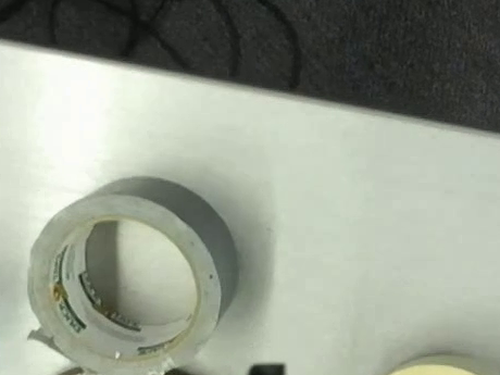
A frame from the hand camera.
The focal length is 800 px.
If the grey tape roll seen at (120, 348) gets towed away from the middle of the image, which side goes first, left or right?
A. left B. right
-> A.
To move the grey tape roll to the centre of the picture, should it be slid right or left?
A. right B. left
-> A.
